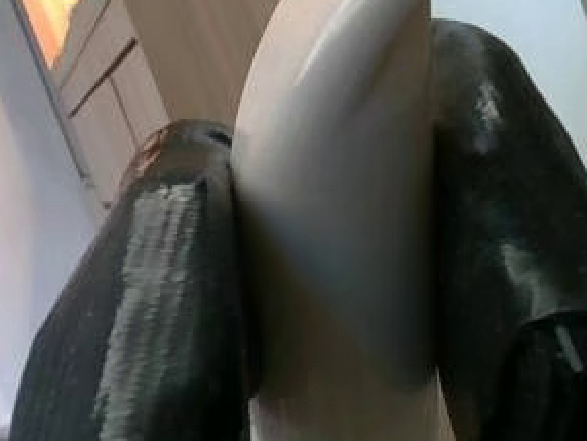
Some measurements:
So how far is the spot at pixel 370,271 from the spot at pixel 259,76 (cm)? A rough figure will do. Answer in JSON. Answer: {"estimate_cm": 2}
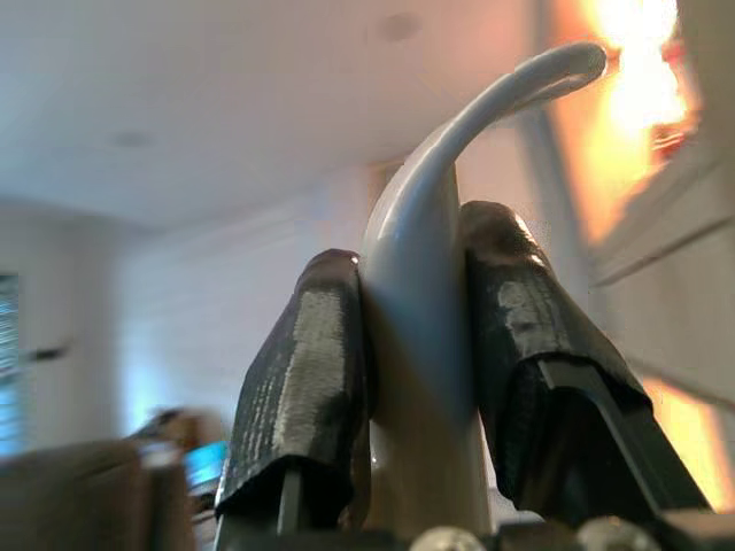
So how far is the spot at pixel 681,68 from the spot at pixel 132,470 (cm)? A rough figure will do. Answer in JSON. Answer: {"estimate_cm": 117}
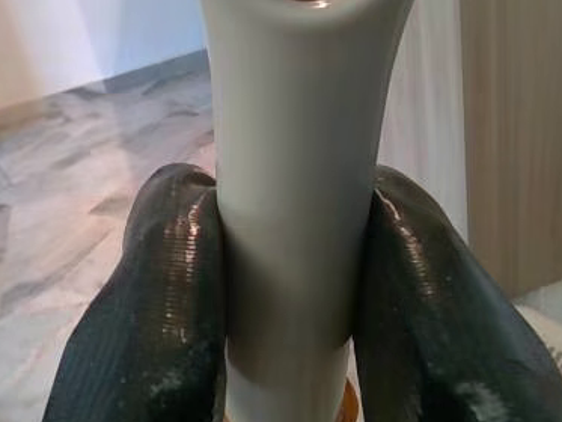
So how far is the spot at pixel 332,285 from the spot at pixel 279,256 (cm)? A rough figure will do. Answer in JSON. Answer: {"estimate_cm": 1}
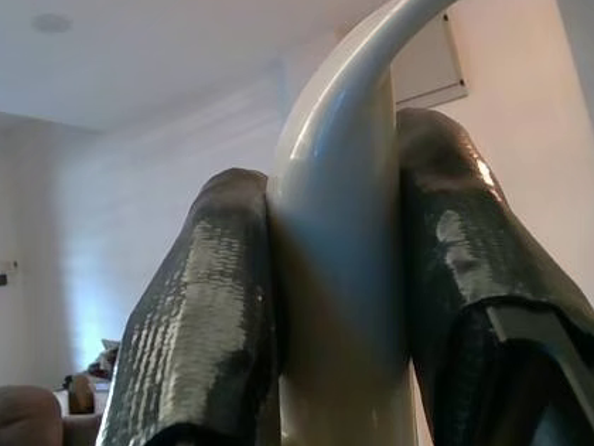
So how far is the spot at pixel 318,333 from the spot at pixel 334,404 (cm)? A rough figure will do. Answer in JSON. Answer: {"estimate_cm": 1}
